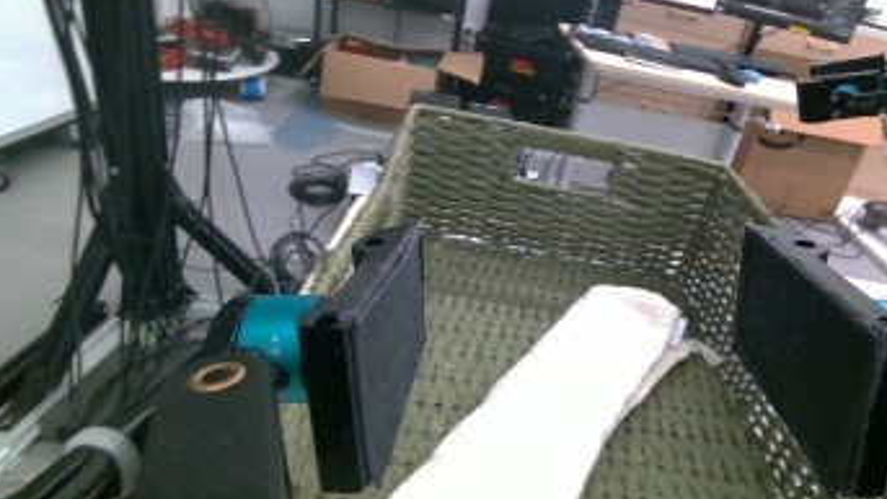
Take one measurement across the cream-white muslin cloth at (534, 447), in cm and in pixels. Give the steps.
True size ≈ 6.9 cm
Opposite edges: (486, 402), (580, 491)
Apparent size = √((580 − 486)² + (491 − 402)²) = 129 px
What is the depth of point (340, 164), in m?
2.183
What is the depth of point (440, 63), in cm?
267.0
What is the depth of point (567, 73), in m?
2.816
